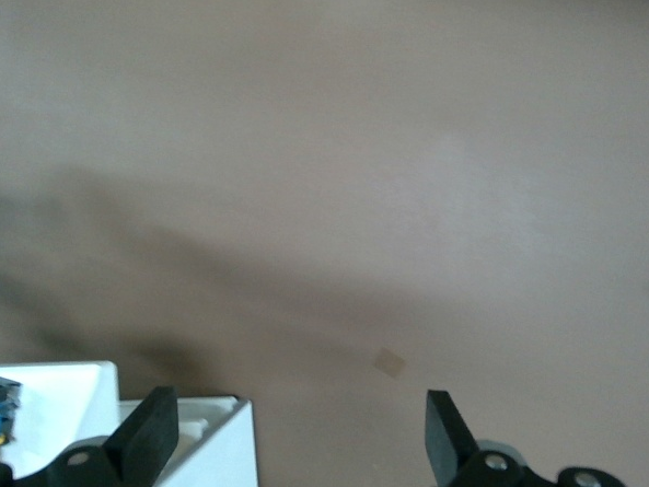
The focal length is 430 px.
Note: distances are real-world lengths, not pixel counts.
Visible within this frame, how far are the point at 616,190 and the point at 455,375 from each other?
0.809ft

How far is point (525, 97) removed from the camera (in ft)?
1.396

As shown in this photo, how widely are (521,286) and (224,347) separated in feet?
1.093

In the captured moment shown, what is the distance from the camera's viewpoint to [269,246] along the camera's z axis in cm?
48.0

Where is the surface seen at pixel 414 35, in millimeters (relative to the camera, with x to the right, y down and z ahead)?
(95, -221, 446)

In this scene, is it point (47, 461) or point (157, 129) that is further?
point (157, 129)

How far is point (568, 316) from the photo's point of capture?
0.421 meters

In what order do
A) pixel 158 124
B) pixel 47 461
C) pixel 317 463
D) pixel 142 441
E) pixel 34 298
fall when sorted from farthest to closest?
pixel 34 298 > pixel 158 124 > pixel 317 463 > pixel 47 461 > pixel 142 441

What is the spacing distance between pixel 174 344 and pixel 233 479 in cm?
16.9

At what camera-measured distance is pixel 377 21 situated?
1.488 feet

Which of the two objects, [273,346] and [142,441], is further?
[273,346]

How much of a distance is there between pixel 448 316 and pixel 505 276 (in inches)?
2.83

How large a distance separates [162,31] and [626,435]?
66.9 cm

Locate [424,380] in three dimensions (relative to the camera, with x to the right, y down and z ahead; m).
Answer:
(0.107, 0.147, 0.450)

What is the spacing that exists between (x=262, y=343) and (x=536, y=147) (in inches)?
14.24

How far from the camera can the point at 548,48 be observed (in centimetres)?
42.1

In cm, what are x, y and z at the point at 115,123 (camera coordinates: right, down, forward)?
(-25.3, -14.6, 51.6)

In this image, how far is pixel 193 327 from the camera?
0.500 m

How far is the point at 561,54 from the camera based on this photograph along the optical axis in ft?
1.373

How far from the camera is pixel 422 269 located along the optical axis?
0.448 metres

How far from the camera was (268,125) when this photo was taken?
47.9 centimetres

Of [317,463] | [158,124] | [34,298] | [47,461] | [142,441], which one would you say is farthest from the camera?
[34,298]

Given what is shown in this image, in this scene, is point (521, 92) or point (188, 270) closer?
point (521, 92)
